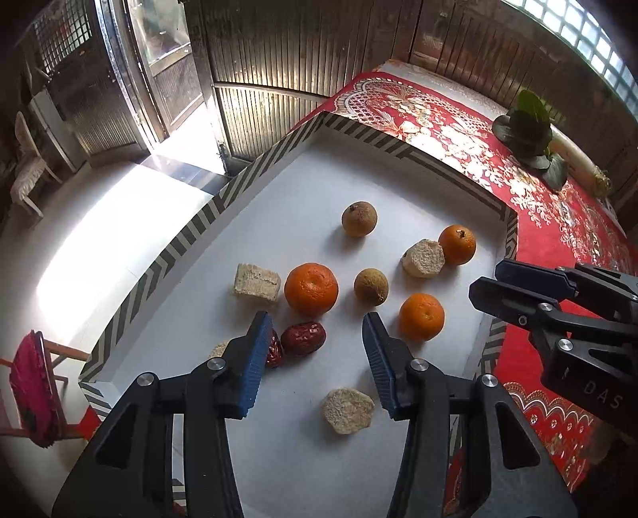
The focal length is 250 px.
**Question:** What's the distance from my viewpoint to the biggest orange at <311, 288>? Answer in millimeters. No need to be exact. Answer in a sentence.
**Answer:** I'd say 144 mm.

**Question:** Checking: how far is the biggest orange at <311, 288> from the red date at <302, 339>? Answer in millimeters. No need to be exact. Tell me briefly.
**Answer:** 31 mm

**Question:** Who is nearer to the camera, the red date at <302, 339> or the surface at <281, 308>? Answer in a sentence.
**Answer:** The red date at <302, 339> is closest.

